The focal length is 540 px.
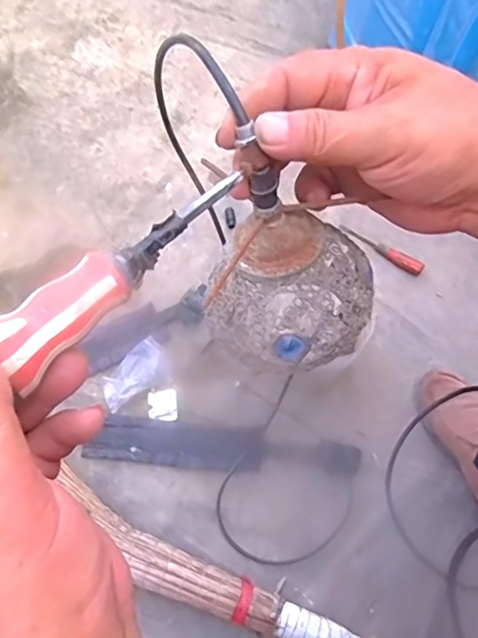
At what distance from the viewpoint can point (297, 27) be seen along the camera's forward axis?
1046 mm

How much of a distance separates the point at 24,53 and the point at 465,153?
966 millimetres

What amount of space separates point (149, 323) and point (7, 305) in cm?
23.0

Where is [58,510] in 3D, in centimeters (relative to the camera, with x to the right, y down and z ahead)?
(-5.8, 6.2, 16.6)

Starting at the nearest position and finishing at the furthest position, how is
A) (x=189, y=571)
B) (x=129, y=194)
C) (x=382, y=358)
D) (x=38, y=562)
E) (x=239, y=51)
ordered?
(x=38, y=562) → (x=189, y=571) → (x=382, y=358) → (x=129, y=194) → (x=239, y=51)

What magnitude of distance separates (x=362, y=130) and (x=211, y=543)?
0.590 meters

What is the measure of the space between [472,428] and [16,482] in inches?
26.22

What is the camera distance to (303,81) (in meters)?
0.266

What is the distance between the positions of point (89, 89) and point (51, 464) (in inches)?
34.99

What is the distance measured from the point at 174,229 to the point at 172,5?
98.5 centimetres

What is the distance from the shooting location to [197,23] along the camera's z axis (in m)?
1.049

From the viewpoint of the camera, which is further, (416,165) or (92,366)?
(92,366)

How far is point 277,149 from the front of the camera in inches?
10.20

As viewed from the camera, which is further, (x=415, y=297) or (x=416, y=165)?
(x=415, y=297)

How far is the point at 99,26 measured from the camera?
102.2 cm

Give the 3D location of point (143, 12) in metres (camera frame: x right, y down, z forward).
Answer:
(-0.180, -0.568, 1.041)

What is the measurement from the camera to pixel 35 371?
0.198 meters

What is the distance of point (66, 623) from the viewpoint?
0.156 meters

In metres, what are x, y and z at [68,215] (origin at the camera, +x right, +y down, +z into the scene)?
(-0.276, -0.164, 0.864)

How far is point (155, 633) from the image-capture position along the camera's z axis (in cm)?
63.9

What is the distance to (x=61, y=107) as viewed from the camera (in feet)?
3.099

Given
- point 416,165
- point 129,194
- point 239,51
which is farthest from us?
point 239,51

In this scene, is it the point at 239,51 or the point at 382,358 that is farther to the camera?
the point at 239,51
